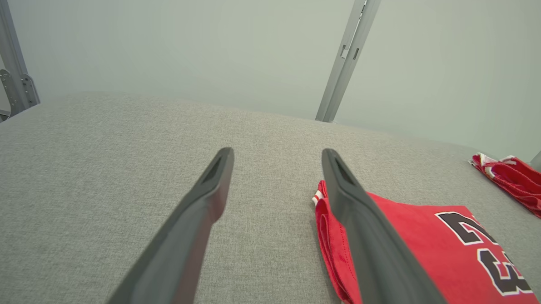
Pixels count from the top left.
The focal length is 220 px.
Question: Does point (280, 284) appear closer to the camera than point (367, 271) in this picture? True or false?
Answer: false

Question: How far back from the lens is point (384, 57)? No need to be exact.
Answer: approximately 70 cm

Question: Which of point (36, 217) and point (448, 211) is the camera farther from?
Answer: point (448, 211)

